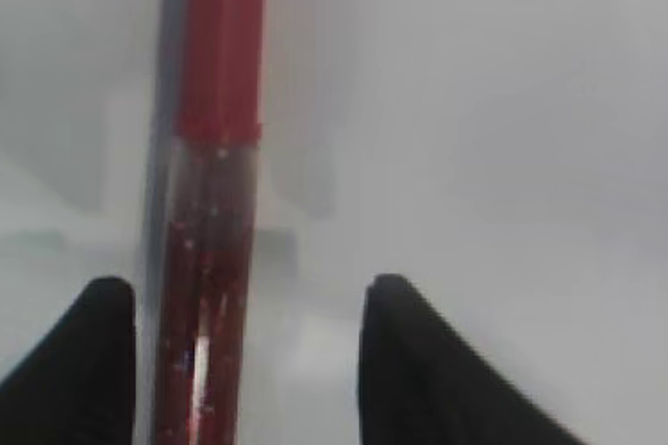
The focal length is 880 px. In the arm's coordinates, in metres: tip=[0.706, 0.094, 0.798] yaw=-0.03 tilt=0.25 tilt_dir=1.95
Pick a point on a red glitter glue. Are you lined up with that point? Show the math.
Red glitter glue: pixel (215, 245)
Spot straight below the gripper: (258, 280)
Offset right in the picture ≈ -0.006 m
Offset up in the picture ≈ 0.007 m
Picture right, in the arm's axes = (cos(yaw), sin(yaw)) = (cos(-0.03), sin(-0.03)) = (1.000, -0.030)
Picture up, in the arm's axes = (-sin(yaw), cos(yaw)) = (0.030, 1.000)
Move = offset right × picture right + offset up × picture up = -0.006 × (1.000, -0.030) + 0.007 × (0.030, 1.000) = (-0.006, 0.007) m
New position = tip + move = (0.706, 0.094) + (-0.006, 0.007) = (0.700, 0.101) m
Distance to move = √((-0.006)² + 0.007²) = 0.009 m
Lined up (within 0.02 m)? 0.009 < 0.02, so yes
